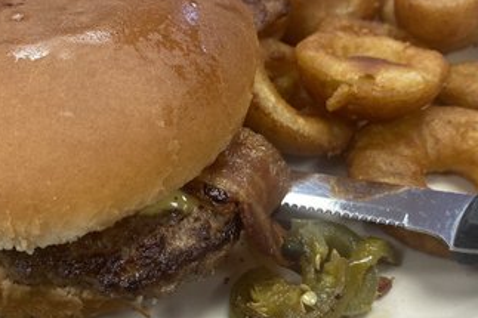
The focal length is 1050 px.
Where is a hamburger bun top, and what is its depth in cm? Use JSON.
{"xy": [33, 95], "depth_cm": 26.4}
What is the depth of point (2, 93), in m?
0.26
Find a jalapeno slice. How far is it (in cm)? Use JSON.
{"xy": [315, 287], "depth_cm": 28.9}
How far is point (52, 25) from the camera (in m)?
0.28
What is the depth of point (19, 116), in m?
0.26
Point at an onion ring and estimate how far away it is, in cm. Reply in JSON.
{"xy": [446, 154], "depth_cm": 33.5}
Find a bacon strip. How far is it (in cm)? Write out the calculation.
Location: (253, 187)
Edges: (239, 133), (274, 259)
Apparent size = sqrt((274 - 239)^2 + (259 - 133)^2) = 131 px
Actual size: about 3.6 cm
Distance from the camera = focal length * actual size / apparent size = 1050 * 3.6 / 131 = 28.9 cm
